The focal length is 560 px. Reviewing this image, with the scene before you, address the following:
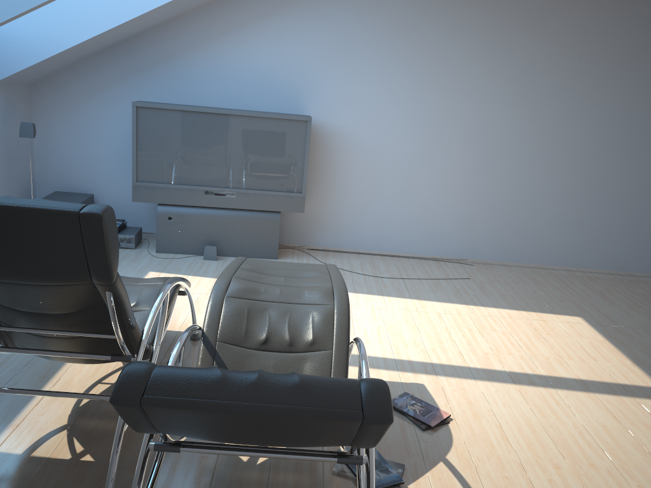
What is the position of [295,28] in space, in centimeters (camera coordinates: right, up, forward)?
(-29, 215, 562)

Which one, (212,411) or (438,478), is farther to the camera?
(438,478)

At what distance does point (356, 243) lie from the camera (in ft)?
20.4

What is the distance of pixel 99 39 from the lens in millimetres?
5154

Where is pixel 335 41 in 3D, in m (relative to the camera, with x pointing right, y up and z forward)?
(0.10, 2.03, 5.65)

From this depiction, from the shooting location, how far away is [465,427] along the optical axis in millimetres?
3101

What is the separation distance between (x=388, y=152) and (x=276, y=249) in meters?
1.57

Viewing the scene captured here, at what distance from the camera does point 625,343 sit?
4.45 meters

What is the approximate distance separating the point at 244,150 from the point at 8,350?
133 inches

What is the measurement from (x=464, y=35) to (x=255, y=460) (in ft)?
15.3

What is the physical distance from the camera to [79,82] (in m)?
5.72

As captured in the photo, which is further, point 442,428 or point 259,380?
point 442,428

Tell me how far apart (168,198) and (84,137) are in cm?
123

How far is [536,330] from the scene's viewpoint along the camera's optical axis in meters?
4.55

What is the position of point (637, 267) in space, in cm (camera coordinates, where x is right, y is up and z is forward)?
(351, -26, 634)

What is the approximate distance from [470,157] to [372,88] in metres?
1.27

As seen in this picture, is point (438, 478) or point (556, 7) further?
point (556, 7)

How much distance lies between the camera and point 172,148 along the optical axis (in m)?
5.41

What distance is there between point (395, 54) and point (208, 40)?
6.17ft

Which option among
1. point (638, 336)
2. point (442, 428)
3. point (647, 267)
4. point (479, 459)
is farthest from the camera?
point (647, 267)

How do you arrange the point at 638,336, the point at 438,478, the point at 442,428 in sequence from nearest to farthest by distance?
the point at 438,478, the point at 442,428, the point at 638,336

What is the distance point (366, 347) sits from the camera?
3954 mm

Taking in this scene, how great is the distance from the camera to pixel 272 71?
18.8 feet
